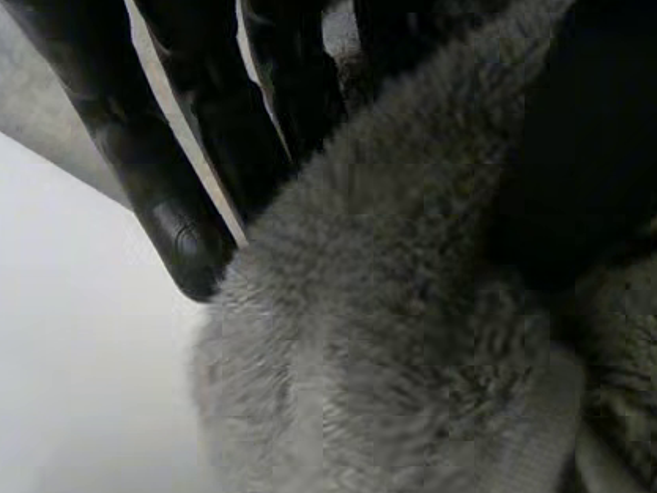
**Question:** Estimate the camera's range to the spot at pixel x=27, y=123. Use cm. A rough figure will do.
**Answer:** roughly 47 cm

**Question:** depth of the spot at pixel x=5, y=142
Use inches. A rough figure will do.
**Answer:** roughly 18 in

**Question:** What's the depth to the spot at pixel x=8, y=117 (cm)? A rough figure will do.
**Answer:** roughly 46 cm

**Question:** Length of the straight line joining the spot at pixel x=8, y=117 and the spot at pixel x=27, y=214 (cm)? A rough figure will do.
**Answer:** roughly 9 cm

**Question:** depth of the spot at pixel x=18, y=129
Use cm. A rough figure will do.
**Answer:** roughly 47 cm

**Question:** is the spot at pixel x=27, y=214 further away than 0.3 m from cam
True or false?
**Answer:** true

